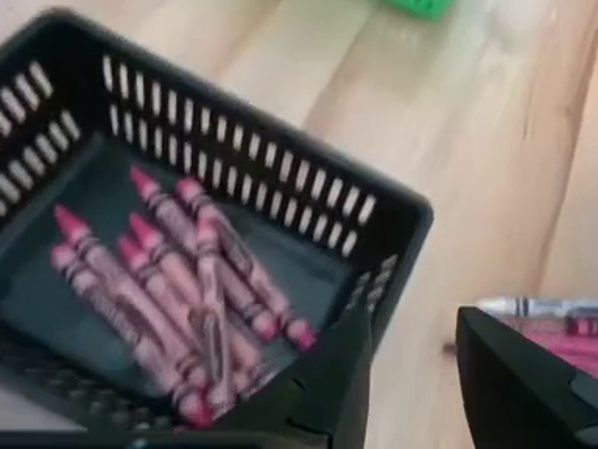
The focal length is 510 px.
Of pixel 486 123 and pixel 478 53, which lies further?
pixel 478 53

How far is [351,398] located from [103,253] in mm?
158

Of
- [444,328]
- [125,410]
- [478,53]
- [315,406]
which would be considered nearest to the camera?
[315,406]

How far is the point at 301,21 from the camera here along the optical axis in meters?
0.280

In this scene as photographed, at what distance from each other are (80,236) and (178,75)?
73 millimetres

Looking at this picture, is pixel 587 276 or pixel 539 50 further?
pixel 539 50

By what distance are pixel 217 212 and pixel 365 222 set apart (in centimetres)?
6.1

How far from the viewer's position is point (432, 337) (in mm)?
210

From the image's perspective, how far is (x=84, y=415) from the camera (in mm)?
137

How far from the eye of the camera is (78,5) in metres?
0.264

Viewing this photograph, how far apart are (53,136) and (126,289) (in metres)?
0.068

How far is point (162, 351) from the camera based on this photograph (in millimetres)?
189

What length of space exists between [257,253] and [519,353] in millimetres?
148

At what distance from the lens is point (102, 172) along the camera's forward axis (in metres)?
0.224

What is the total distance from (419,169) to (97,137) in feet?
0.481

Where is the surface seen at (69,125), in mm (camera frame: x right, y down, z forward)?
(-91, -39, 217)

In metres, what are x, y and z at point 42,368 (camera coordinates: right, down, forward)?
(-0.076, 0.044, 0.162)

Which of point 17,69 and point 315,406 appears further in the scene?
point 17,69

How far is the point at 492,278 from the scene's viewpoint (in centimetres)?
22.6

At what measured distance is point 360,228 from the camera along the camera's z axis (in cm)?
19.8

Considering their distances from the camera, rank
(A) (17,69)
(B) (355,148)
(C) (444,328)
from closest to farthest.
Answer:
(A) (17,69)
(C) (444,328)
(B) (355,148)

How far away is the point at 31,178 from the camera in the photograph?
210 mm

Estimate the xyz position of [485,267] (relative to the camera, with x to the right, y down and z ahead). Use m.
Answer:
(0.088, 0.020, 0.228)
